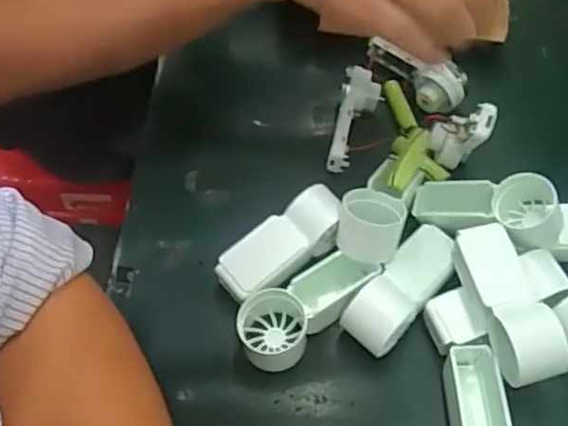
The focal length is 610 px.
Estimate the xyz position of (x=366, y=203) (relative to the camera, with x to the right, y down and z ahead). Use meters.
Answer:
(0.055, -0.007, 0.397)

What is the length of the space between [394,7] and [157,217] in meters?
0.222

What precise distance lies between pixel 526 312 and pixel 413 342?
0.239ft

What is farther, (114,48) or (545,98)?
(545,98)

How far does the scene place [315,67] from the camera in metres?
0.516

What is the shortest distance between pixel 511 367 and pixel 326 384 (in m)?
0.108

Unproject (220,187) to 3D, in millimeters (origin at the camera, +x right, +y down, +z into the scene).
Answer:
(-45, -20, 457)

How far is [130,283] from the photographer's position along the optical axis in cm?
41.8

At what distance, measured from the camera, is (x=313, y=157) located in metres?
0.463

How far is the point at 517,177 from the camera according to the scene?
38.7 cm

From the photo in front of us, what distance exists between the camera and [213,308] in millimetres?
411

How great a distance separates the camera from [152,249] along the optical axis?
0.432 metres

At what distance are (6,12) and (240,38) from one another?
0.207 m

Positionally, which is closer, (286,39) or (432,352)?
(432,352)

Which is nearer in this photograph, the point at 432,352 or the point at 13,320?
the point at 13,320

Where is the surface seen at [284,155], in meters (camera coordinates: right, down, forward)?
(0.001, -0.046, 0.471)

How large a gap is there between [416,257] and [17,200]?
24.0 cm

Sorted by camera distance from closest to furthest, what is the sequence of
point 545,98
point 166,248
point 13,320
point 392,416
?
point 13,320 < point 392,416 < point 166,248 < point 545,98

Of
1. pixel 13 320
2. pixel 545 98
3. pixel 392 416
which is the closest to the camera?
pixel 13 320

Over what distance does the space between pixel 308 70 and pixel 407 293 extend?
0.228 meters

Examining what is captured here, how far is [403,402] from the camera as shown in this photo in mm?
369

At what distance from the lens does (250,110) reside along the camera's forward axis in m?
0.497

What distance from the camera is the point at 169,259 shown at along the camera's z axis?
16.86 inches
